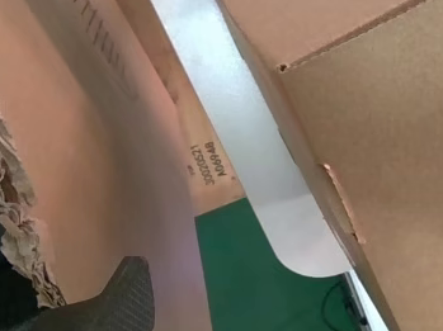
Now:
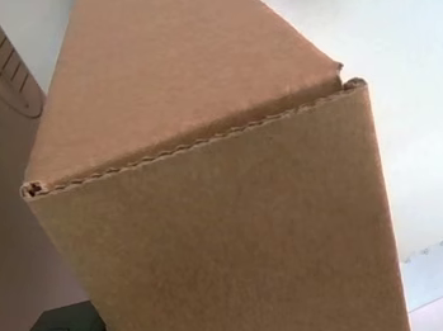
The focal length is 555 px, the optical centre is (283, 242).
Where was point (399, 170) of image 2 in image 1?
out of view
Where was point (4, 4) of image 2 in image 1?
out of view
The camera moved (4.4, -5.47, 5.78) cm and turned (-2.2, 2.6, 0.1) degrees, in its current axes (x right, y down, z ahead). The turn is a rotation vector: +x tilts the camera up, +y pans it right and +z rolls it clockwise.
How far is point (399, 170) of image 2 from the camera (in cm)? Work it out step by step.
Match in image 1: out of view, so can't triangulate
Estimated depth ~ 37.7 cm
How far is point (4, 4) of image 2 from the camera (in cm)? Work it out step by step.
Match in image 1: out of view, so can't triangulate
Estimated depth ~ 27.0 cm
